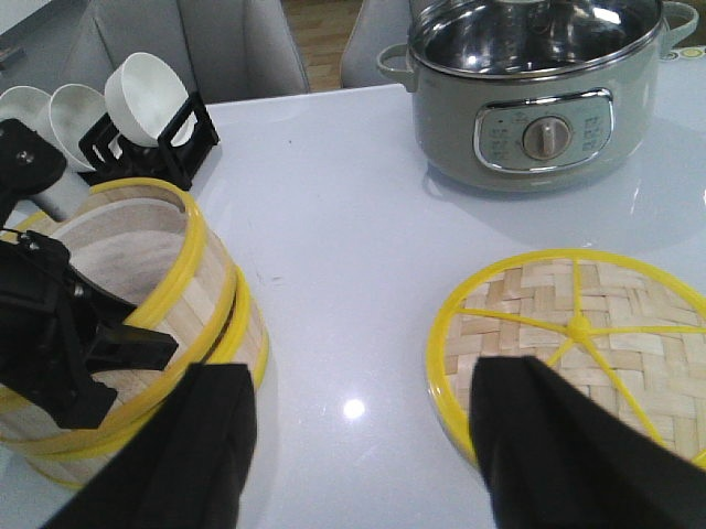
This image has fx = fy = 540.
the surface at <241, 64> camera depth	93 cm.
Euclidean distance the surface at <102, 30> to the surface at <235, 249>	61 cm.
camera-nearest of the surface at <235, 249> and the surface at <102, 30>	The surface at <235, 249>.
